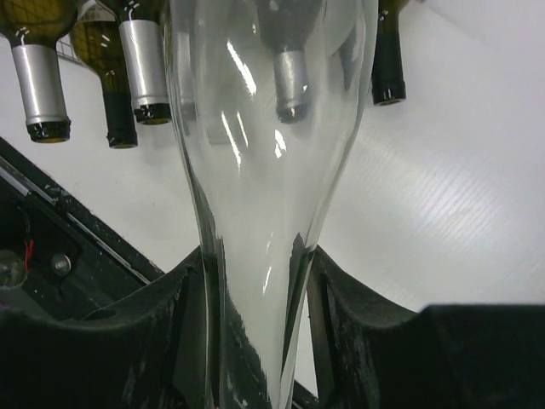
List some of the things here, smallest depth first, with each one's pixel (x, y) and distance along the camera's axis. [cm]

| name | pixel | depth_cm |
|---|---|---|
| green wine bottle | [140, 31] | 23.4 |
| green wine bottle | [32, 28] | 24.9 |
| green wine bottle | [388, 84] | 29.5 |
| green wine bottle | [95, 38] | 32.8 |

